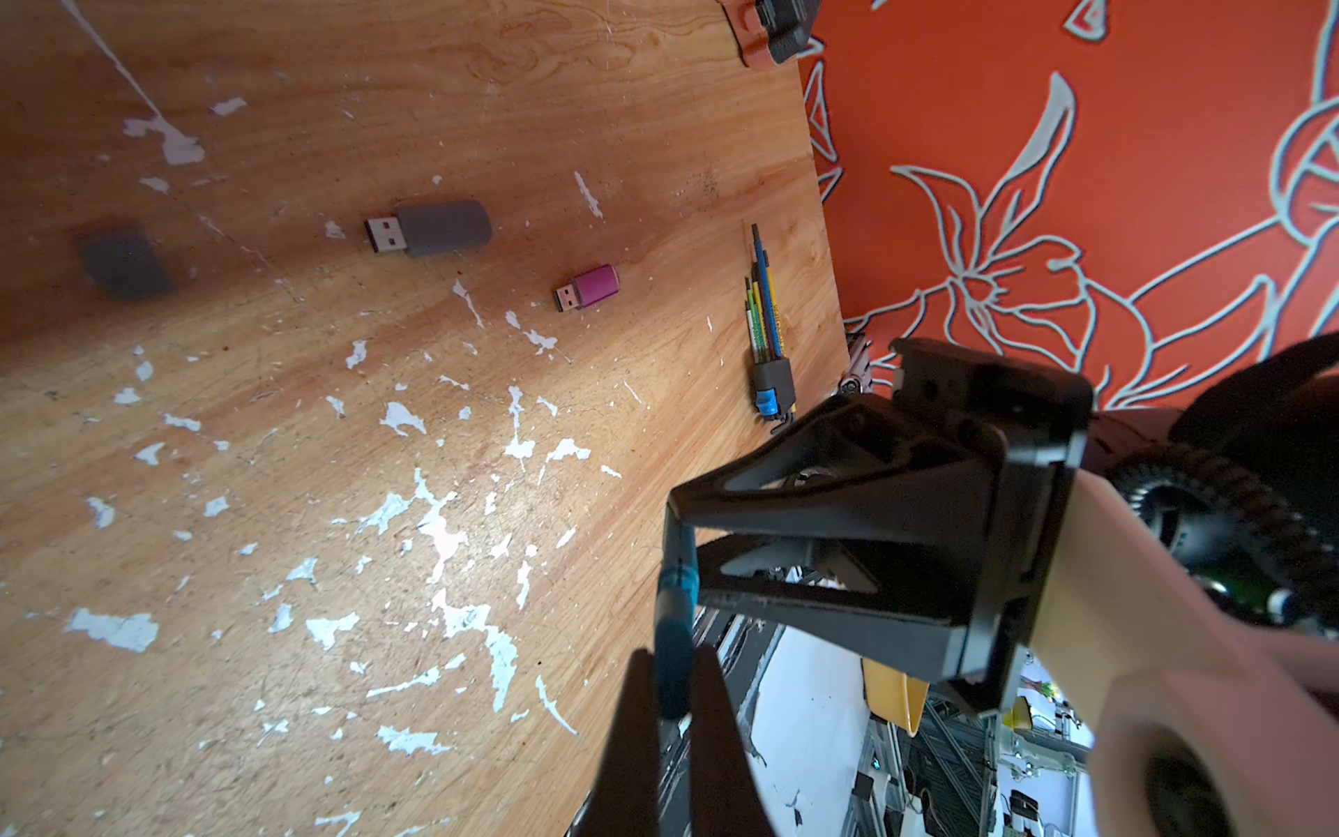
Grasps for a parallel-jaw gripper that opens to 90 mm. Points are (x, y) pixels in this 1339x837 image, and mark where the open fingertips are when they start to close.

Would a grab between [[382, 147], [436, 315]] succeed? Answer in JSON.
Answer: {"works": true}

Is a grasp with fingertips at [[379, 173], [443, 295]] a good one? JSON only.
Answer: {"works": true}

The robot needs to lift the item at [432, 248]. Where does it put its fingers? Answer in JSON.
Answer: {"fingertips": [[410, 178], [450, 281]]}

